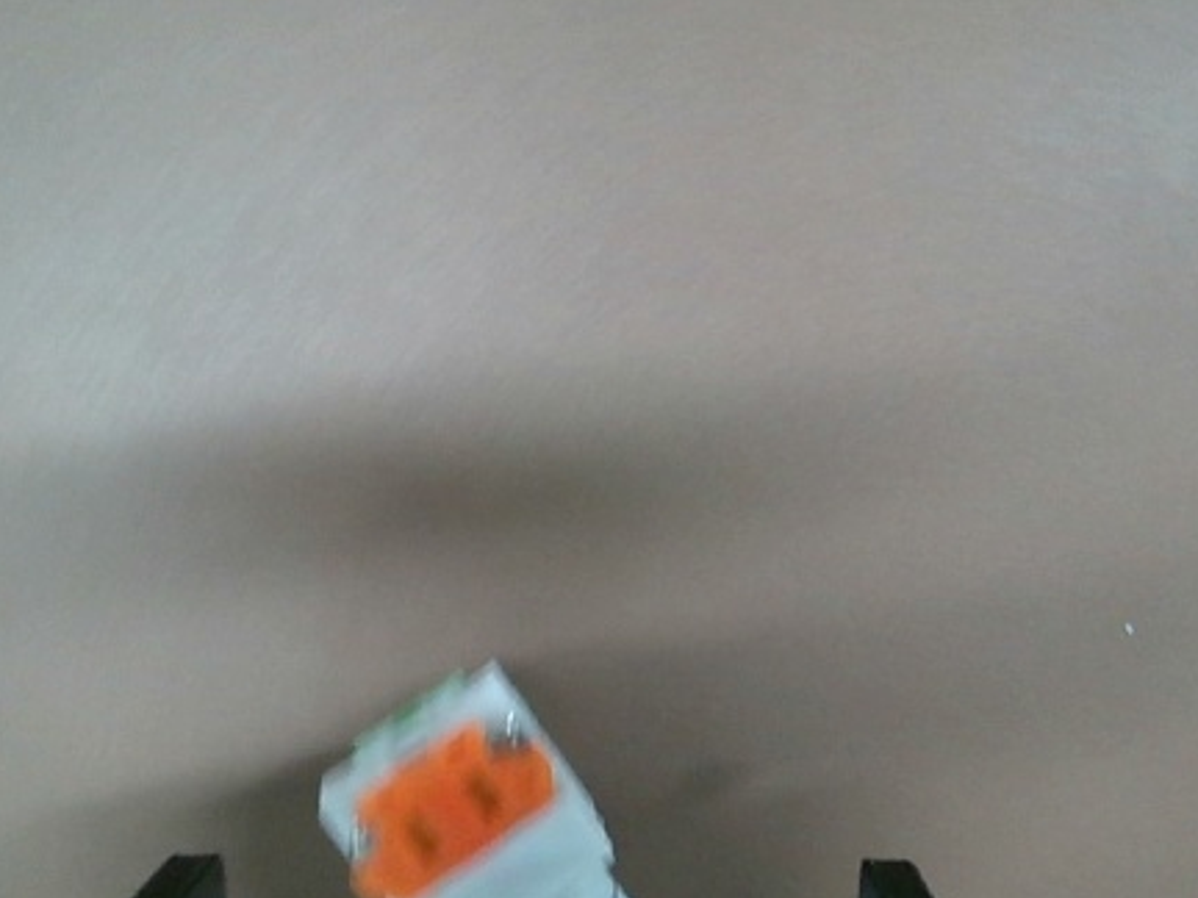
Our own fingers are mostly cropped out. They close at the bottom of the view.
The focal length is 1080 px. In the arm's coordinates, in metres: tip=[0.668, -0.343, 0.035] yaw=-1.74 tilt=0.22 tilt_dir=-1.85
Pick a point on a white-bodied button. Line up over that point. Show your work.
White-bodied button: at (472, 849)
Going straight down, the gripper lands at: (526, 823)
Offset right in the image ≈ -0.010 m
Offset up in the image ≈ -0.004 m
Image right, in the arm's axes = (cos(yaw), sin(yaw)) = (cos(-1.74), sin(-1.74)) = (-0.168, -0.986)
Image up, in the arm's axes = (-sin(yaw), cos(yaw)) = (0.986, -0.168)
Move = offset right · image right + offset up · image up = -0.010 · (-0.168, -0.986) + (-0.004) · (0.986, -0.168) = (-0.002, 0.011) m
New position = tip + move = (0.668, -0.343) + (-0.002, 0.011) = (0.666, -0.332) m
Distance to move = √((-0.002)² + 0.011²) = 0.011 m
Lined up already (within 0.02 m)? 0.011 < 0.02, so yes
